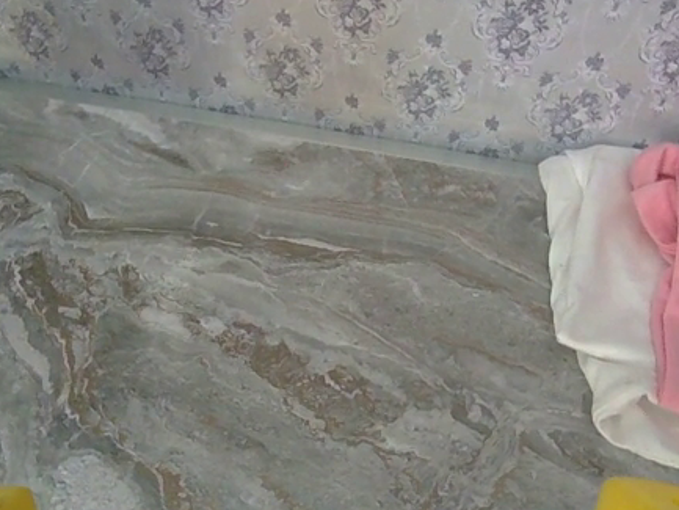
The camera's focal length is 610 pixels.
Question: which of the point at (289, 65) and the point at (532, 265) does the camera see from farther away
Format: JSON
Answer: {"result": "point at (289, 65)"}

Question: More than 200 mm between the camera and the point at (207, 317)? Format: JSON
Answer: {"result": true}

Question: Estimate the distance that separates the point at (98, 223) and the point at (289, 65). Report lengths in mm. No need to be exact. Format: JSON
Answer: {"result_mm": 199}

